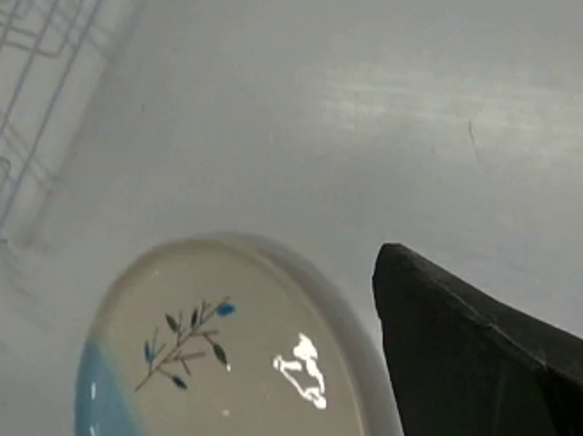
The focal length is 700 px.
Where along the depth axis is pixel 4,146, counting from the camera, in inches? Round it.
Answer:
21 in
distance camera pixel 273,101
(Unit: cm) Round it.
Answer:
36 cm
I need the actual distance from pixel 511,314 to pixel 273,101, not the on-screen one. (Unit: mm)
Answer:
271 mm
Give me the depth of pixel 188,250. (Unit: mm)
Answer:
395 mm
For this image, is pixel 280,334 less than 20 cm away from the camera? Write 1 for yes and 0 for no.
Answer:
0
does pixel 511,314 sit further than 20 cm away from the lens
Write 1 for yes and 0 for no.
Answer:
0
